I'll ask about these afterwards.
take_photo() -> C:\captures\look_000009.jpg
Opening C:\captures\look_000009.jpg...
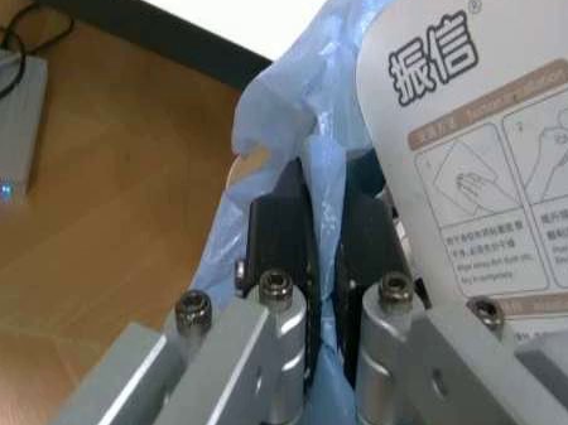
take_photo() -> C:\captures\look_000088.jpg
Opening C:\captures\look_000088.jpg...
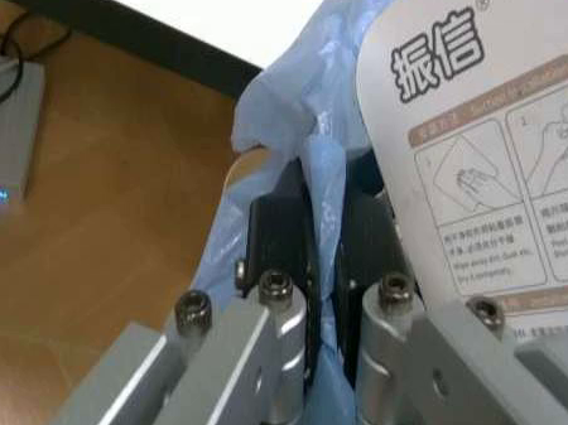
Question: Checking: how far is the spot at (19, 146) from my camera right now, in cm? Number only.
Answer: 88.6

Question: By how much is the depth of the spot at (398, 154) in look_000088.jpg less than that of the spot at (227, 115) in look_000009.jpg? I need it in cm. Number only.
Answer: 103.3

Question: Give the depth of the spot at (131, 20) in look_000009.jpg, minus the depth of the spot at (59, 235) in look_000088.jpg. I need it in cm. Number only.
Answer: -64.5

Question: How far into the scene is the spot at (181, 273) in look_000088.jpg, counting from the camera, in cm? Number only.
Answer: 96.9

